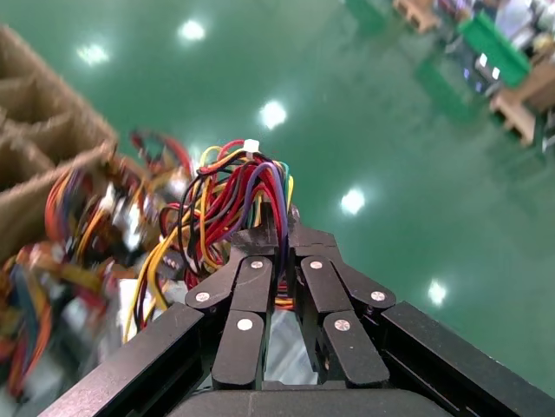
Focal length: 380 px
[request] Depth check: which is nearer the camera, the surface at (31, 140) or the surface at (56, 223)?
[reply] the surface at (56, 223)
[request] For this image, determine the depth of the surface at (113, 244).
[reply] 47.0 cm
[request] depth from camera for the surface at (90, 135)
[reply] 52.1 cm
[request] The surface at (131, 248) or the surface at (280, 334): which one is farther away from the camera?
[reply] the surface at (280, 334)
[request] What is the distance between the camera and the surface at (29, 154)?
[reply] 45.8 cm
[request] Straight-line distance, the surface at (56, 223) to the surface at (131, 248)?
[reply] 9.9 cm
